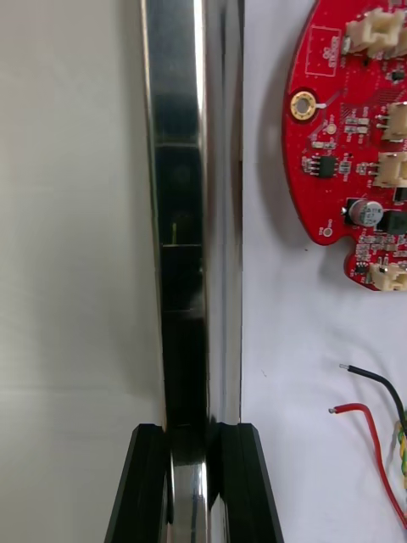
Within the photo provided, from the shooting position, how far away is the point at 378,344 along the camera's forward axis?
12.9cm

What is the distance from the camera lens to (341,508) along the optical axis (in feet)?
0.495

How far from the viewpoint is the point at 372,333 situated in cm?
12.8

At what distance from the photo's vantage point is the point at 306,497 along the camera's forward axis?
14.9cm

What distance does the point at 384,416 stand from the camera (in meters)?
0.138

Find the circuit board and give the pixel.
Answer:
(357, 143)
